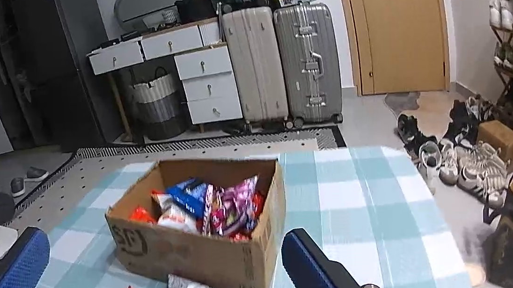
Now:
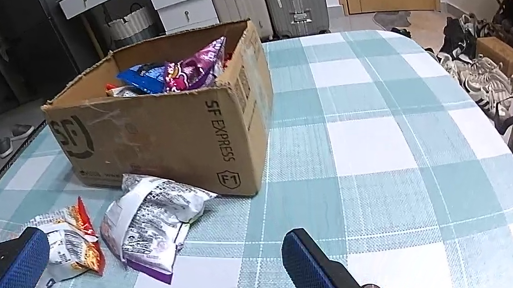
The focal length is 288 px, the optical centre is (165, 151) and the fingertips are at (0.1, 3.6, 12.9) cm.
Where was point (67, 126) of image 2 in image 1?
[127, 233]
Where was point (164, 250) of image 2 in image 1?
out of view
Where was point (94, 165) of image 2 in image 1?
[143, 262]
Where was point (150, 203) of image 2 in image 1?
out of view
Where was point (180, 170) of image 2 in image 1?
[213, 279]
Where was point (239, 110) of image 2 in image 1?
[263, 251]
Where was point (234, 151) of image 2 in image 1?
[254, 275]
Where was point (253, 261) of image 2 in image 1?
out of view
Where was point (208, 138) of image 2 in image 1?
[239, 265]
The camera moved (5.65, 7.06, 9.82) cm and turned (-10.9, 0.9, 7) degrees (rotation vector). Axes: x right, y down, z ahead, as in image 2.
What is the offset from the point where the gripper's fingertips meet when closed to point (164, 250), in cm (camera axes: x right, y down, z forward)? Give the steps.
In image 1: out of view, so can't triangulate
Depth by eye ≈ 22.5 cm
Right of the camera ≈ -0.1 cm
Down from the camera ≈ 8.1 cm
From the fingertips = (right, down, depth) - fingertips = (-0.1, 8.1, 22.5) - (0.1, 3.6, 12.9) = (-0.2, 4.5, 9.6) cm
Between the fingers? no
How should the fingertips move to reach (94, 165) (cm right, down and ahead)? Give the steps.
In image 1: (143, 262)
Lens distortion: small
Corrected for the turn = (143, 262) rotated by (10.9, -0.9, -7) degrees = (149, 205)
Parallax in x = 149 - 94 = 55 px
Pixels from centre = 149 - 165 = -16 px
Depth = (focal length × move right - pixels from centre × move ahead) / parallax = (288 × 5.65 - (-16) × 9.82) / 55 = (1627.2 - (-157.12)) / 55 = 1784.32 / 55 = 32.4 cm
Right of the camera ≈ -8.2 cm
Down from the camera ≈ 1.6 cm
From the fingertips = (right, down, depth) - fingertips = (-8.2, 1.6, 32.4) - (0.1, 3.6, 12.9) = (-8.3, -2.0, 19.5) cm
Between the fingers? no
